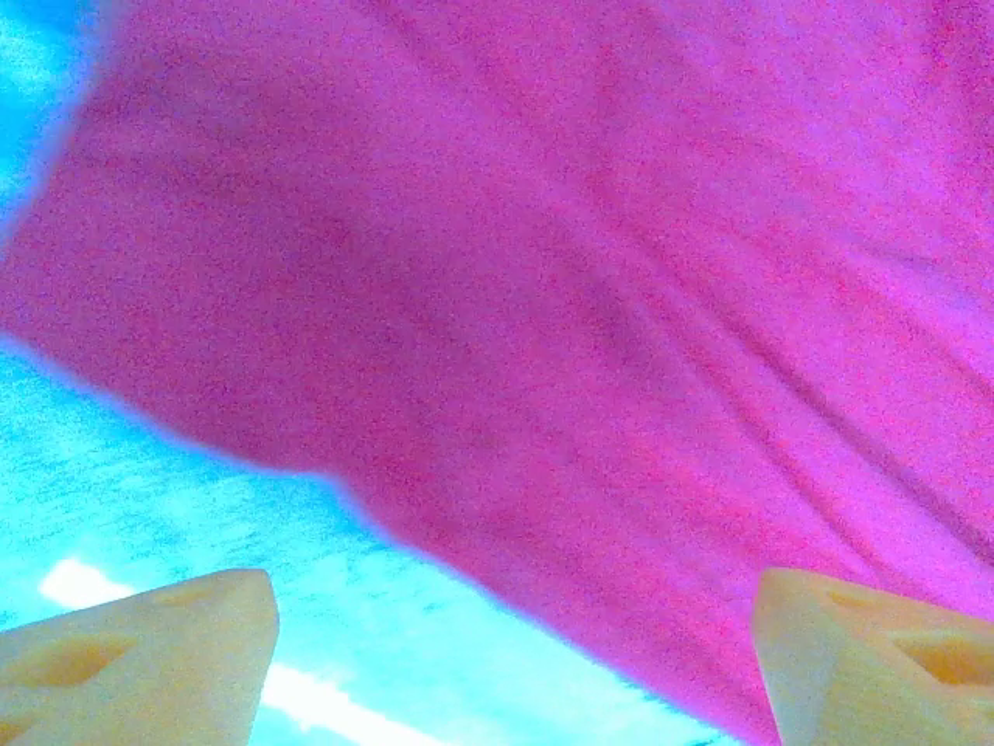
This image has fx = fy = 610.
Q1. how far ahead of the gripper tips is the red cloth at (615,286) along its axis
Roughly is fine.
A1. 3 inches

Q2. If I wanted my jaws lined up with the red cloth, how far would I slide sideways? Roughly is fine.
A2. right by 1 inch

Q3. I want to point straight at the red cloth. In my camera view, up or down?
A3. up

